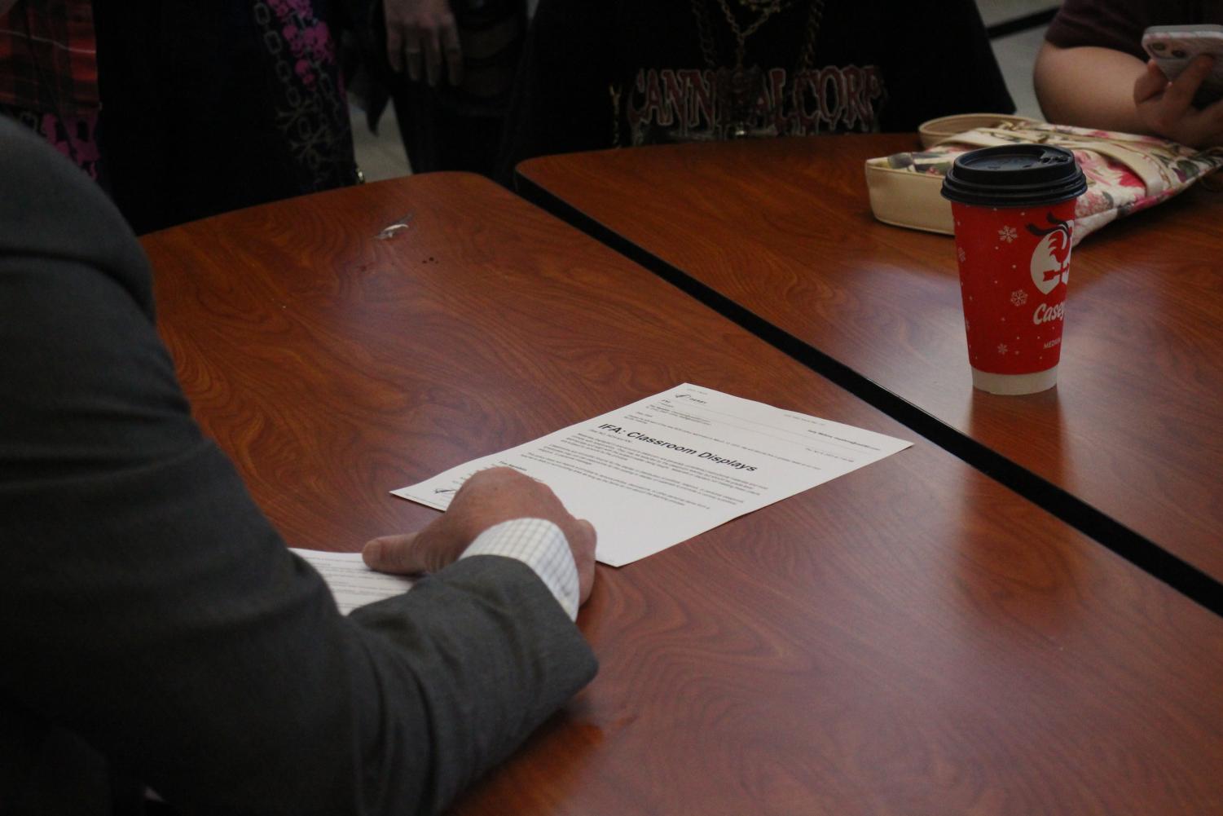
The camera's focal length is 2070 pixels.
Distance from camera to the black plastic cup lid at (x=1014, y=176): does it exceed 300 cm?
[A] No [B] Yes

A

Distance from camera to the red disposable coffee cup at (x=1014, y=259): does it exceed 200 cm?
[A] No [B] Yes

A

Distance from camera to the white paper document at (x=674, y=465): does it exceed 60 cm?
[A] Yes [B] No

A

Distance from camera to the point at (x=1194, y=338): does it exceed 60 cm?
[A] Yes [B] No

A

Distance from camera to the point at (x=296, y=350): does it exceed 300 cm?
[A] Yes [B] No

B

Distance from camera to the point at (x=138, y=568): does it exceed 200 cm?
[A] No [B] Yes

A

